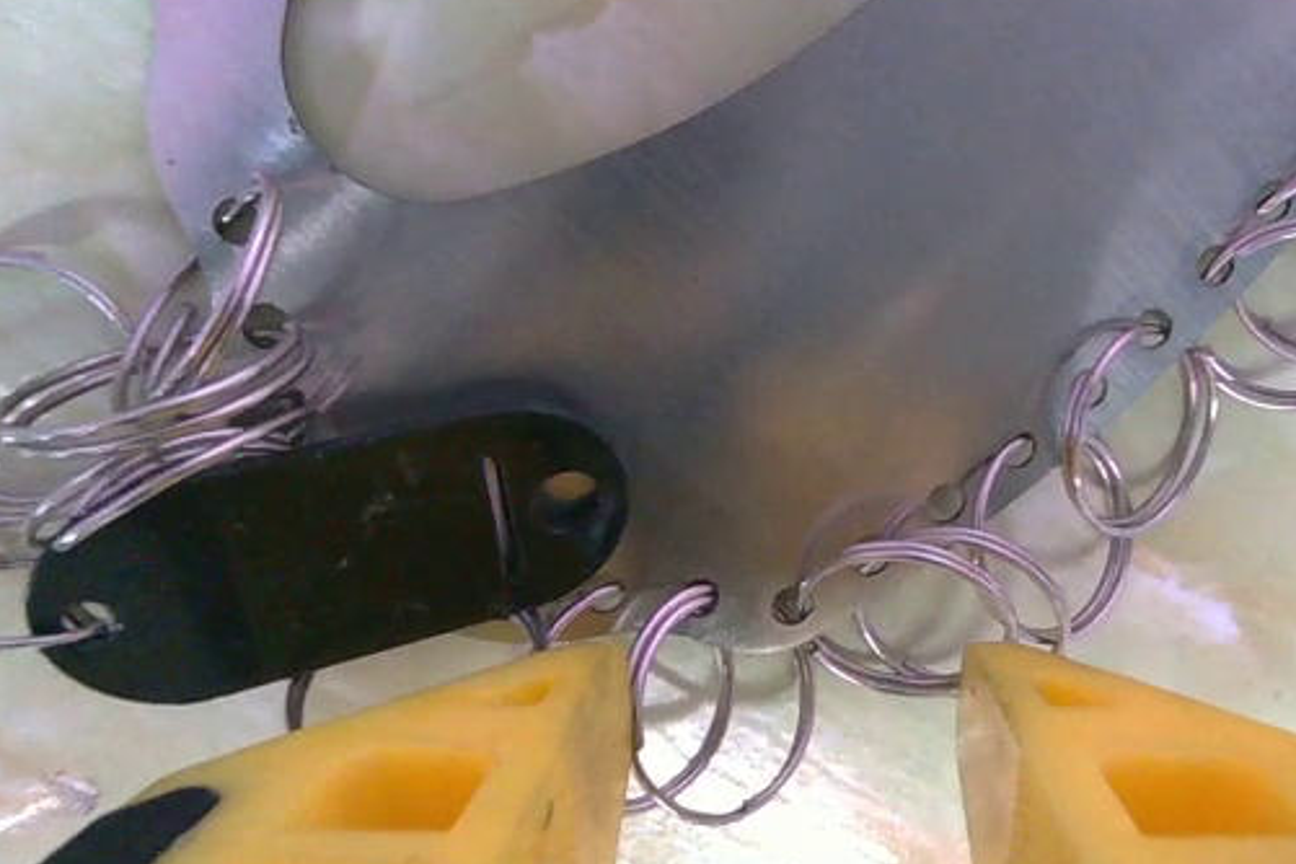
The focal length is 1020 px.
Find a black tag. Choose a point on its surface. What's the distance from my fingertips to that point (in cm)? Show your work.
Where the fingertips would meet: pixel (793, 630), depth ≈ 9.5 cm
Black tag: pixel (272, 570), depth ≈ 9.0 cm
Forward = object depth - fingertip depth = 9.0 - 9.5 = -0.5 cm
Right of the fingertips ≈ -4.6 cm
Down from the fingertips ≈ -0.7 cm
Straight-line distance = √(forward² + right² + down²) = √((-0.5)² + (-4.6)² + (-0.7)²) = 4.7 cm
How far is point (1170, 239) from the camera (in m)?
0.113
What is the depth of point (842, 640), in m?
0.112
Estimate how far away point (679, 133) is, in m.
0.100
